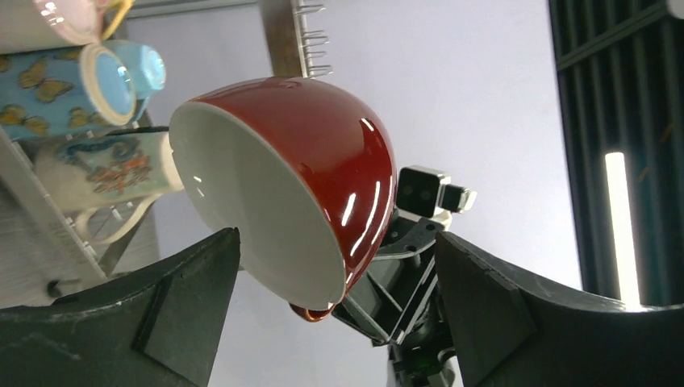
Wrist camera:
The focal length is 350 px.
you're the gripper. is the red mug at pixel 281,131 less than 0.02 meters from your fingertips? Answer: no
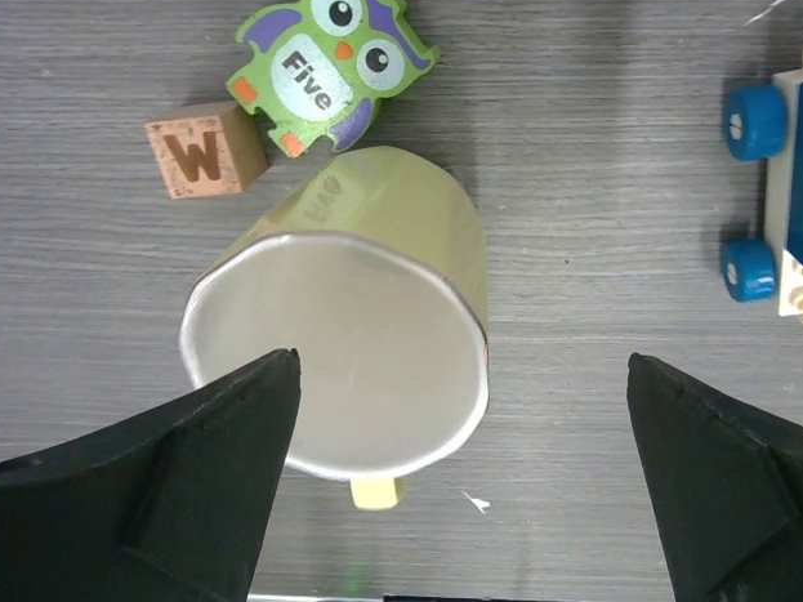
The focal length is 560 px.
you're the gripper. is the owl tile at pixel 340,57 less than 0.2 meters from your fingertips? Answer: yes
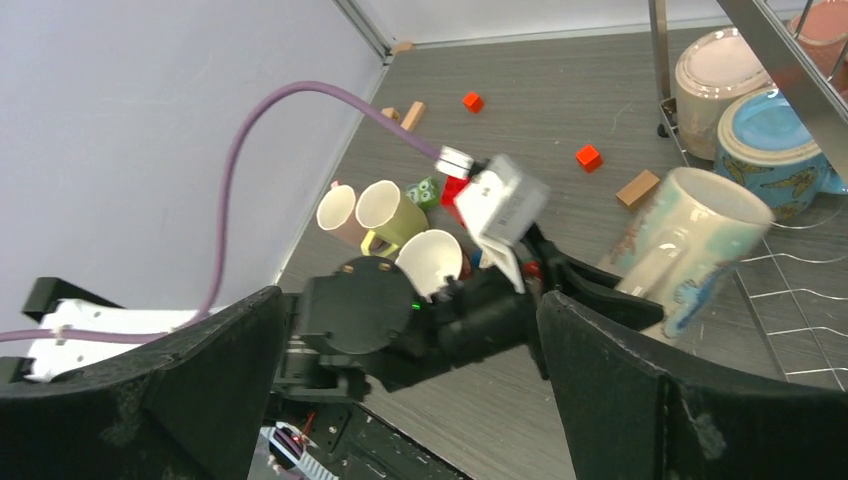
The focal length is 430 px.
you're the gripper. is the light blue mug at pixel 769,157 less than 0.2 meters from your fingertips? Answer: no
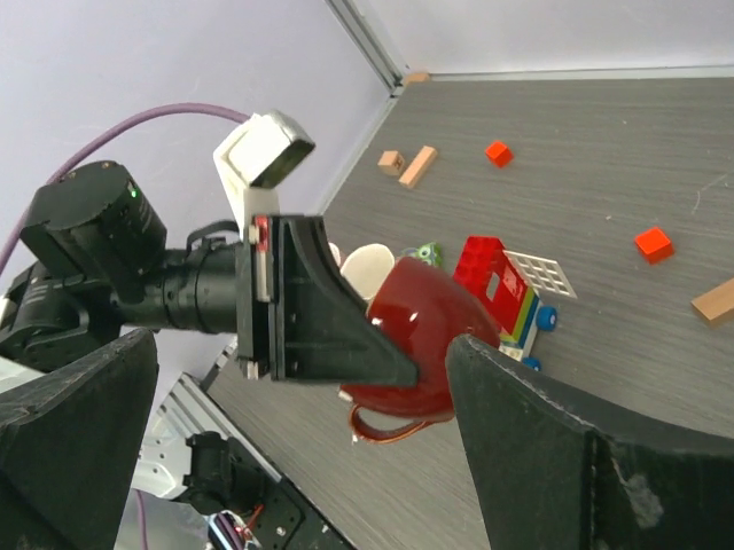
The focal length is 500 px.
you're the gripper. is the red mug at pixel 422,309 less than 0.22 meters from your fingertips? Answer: yes
